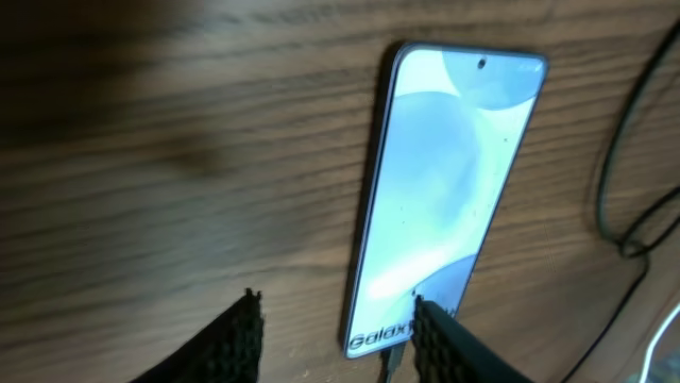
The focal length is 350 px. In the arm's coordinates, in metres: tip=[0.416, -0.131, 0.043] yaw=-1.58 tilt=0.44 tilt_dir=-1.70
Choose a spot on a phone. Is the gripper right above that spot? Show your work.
Phone: pixel (459, 94)
Spot straight below the gripper: (284, 222)
Offset right in the picture ~ 0.068 m
Offset up in the picture ~ 0.046 m
Picture right, in the arm's axes = (cos(yaw), sin(yaw)) = (cos(-1.58), sin(-1.58)) = (-0.009, -1.000)
Picture up, in the arm's axes = (-sin(yaw), cos(yaw)) = (1.000, -0.009)
Move = offset right * picture right + offset up * picture up = 0.068 * (-0.009, -1.000) + 0.046 * (1.000, -0.009) = (0.045, -0.068) m
New position = tip + move = (0.416, -0.131) + (0.045, -0.068) = (0.461, -0.199) m
Distance to move = sqrt(0.045**2 + (-0.068)**2) = 0.082 m
Lined up (within 0.02 m)? 0.082 >= 0.02, so no
